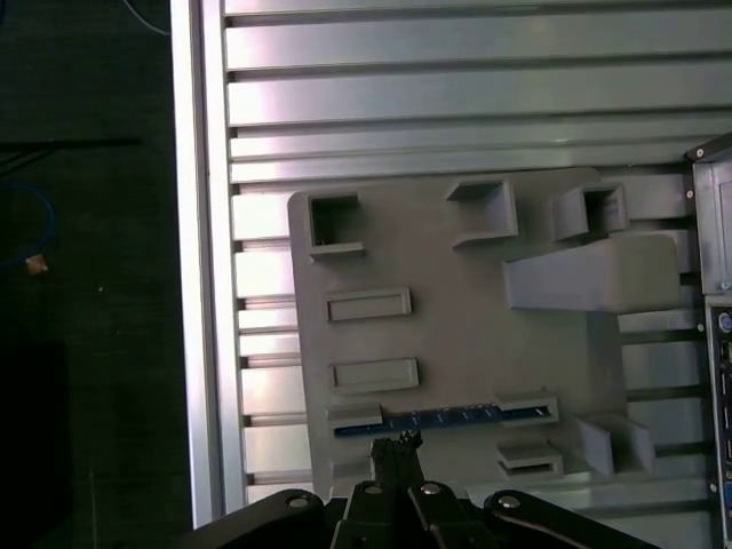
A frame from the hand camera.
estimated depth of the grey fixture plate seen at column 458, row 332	304 mm
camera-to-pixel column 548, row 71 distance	319 mm
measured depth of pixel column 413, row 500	116 mm
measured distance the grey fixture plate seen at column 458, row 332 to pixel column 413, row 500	196 mm
